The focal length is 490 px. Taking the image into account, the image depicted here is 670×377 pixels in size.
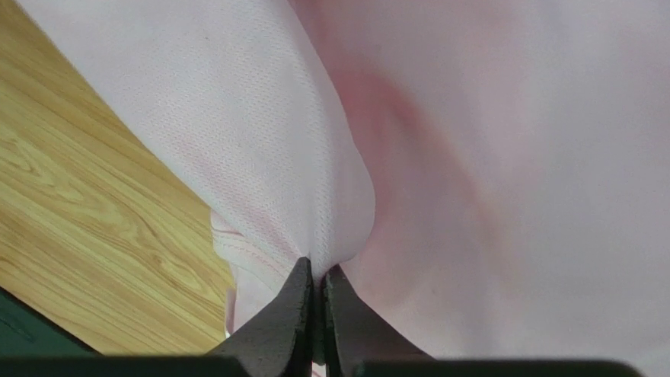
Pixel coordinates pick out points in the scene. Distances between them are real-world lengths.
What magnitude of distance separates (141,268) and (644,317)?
238 mm

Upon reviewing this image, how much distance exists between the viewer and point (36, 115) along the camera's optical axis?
257mm

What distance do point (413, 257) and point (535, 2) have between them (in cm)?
11.5

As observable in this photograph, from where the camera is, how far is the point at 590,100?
19.3cm

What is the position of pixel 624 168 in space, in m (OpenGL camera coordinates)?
(0.114, 0.008, -0.194)

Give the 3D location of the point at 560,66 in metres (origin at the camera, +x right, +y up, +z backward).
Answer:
(0.088, 0.047, -0.193)

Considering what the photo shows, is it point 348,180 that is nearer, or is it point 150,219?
point 348,180

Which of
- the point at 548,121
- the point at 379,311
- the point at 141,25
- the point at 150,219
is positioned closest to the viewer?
the point at 141,25

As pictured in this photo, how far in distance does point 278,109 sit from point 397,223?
3.73 inches

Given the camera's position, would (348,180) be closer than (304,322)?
No

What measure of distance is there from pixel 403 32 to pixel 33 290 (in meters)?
0.251

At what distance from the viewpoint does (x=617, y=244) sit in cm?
20.0

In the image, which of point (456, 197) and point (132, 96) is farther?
point (456, 197)

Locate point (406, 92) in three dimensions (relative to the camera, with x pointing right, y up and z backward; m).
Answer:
(0.030, 0.040, -0.209)

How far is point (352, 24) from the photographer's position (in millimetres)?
210

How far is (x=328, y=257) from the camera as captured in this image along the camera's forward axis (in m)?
0.138

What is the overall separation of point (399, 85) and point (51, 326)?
242 mm

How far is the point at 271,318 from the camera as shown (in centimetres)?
9.5

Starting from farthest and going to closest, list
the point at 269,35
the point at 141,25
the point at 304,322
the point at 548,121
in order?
the point at 548,121, the point at 141,25, the point at 269,35, the point at 304,322

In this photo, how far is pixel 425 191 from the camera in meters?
0.215

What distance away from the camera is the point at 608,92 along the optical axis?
0.627ft

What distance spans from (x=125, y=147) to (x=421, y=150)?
0.148m

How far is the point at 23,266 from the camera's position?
0.912ft
